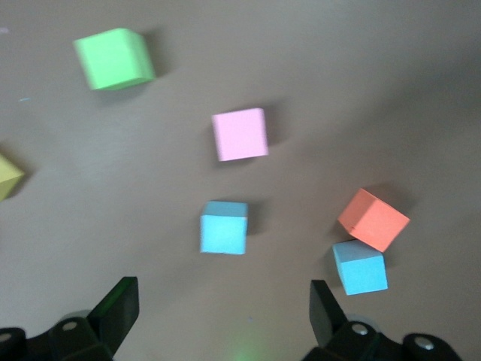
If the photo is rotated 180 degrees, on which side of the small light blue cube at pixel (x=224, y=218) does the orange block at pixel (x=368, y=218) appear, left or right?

left

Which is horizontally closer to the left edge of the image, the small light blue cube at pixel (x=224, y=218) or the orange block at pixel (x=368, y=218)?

the small light blue cube

